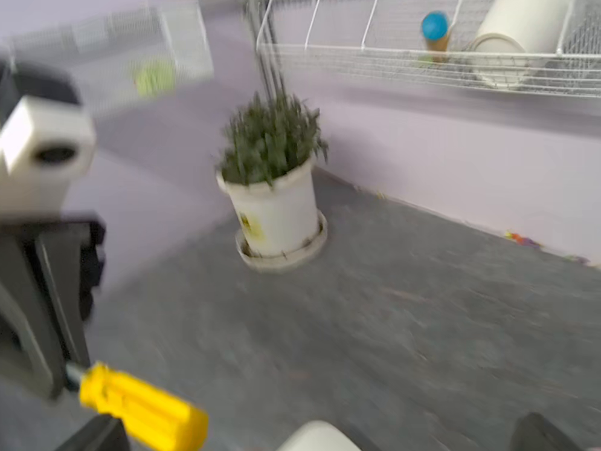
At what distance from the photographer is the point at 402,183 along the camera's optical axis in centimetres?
77.5

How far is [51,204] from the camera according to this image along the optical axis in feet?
0.698

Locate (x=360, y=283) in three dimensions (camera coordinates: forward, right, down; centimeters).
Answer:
(62.6, 9.4, 8.2)

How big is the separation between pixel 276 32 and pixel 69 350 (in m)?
0.774

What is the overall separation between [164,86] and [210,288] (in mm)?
320

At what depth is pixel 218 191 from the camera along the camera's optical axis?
0.885 metres

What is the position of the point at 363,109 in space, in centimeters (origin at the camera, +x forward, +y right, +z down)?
(77.1, 12.3, -21.0)

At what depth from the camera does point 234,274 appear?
2.364ft

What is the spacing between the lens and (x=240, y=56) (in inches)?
33.58

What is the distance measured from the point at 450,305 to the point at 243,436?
0.306 m

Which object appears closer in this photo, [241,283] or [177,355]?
[177,355]

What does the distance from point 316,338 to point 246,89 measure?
0.543m

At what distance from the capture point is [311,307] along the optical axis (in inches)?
24.07

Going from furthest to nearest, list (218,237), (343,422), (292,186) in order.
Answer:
(218,237), (292,186), (343,422)

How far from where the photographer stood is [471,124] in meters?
0.611

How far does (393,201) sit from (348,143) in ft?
0.484

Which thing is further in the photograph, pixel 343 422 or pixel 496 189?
pixel 496 189

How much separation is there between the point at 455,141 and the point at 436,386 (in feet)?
1.185

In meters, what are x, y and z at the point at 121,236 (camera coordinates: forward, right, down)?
(0.778, -0.335, 0.017)

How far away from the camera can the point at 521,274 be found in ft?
1.853

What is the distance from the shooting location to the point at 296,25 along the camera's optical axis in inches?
30.70

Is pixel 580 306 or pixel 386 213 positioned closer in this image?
pixel 580 306

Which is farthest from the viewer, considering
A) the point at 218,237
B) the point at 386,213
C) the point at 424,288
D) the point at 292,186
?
the point at 218,237
